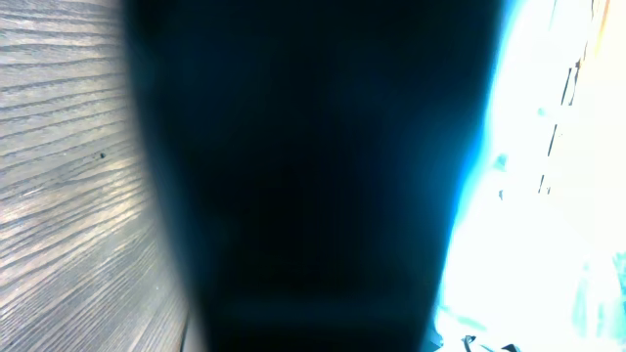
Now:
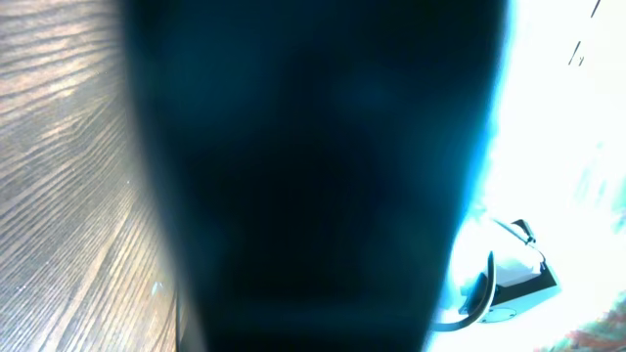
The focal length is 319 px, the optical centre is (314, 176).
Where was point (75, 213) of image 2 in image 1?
[118, 314]
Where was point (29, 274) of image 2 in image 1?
out of view
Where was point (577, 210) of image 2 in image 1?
[581, 335]
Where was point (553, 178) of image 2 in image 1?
[548, 298]
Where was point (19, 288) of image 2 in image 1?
out of view
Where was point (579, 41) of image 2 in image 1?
[543, 174]
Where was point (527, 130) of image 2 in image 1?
[514, 249]
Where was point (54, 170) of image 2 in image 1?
[114, 277]
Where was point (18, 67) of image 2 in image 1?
[114, 201]
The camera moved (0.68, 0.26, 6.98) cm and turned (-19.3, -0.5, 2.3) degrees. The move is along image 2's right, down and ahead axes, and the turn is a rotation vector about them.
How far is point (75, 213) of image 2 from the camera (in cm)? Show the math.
In image 1: (118, 314)
Lens distortion: small
Without the rotation = (118, 314) rotated by (19.3, 0.5, -2.3) degrees = (141, 205)
Disparity in x = 141 - 75 = 66 px
Pixels from centre = 141 - 314 = -173 px
Depth = (focal length × move right - pixels from centre × move ahead) / disparity = (319 × 0.68 - (-173) × 6.98) / 66 = (216.92 - (-1207.54)) / 66 = 1424.46 / 66 = 21.6 cm
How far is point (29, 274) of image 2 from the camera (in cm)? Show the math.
In image 1: out of view, so can't triangulate
Estimated depth ≈ 17.9 cm
